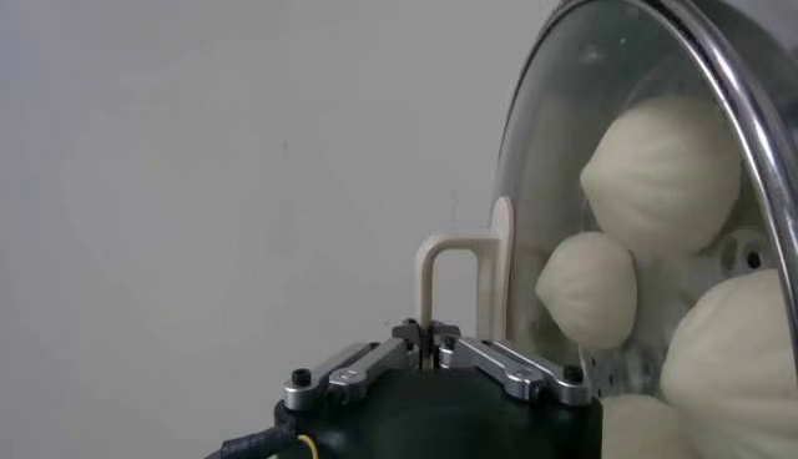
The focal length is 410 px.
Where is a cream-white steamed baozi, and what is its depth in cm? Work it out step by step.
Position in the image: (586, 288)
Edge pixels: (586, 232), (586, 346)
Size in pixels = 346 - 232 = 114 px
Real size ≈ 7.7 cm
Distance = focal length · real size / size in pixels = 410 · 7.7 / 114 = 27.7 cm
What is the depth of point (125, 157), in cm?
53.5
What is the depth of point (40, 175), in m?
0.536
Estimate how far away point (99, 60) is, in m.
0.534
